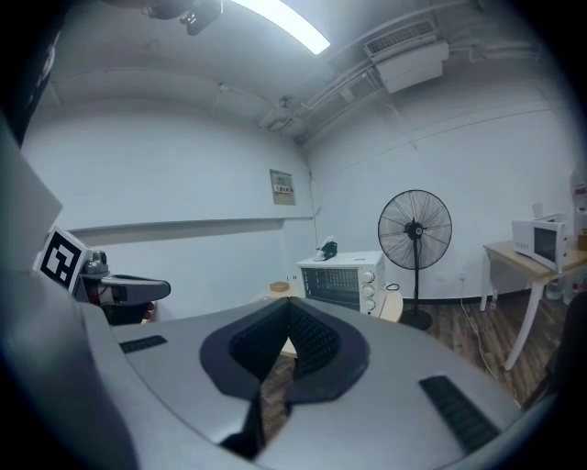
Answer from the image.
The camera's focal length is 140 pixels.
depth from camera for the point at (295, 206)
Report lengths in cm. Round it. ~222cm
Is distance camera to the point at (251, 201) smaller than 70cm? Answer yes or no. no
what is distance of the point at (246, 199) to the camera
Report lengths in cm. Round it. ~167cm
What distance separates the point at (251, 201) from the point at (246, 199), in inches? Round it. ~3in
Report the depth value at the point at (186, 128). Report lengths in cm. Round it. ~119cm
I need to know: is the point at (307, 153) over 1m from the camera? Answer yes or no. yes
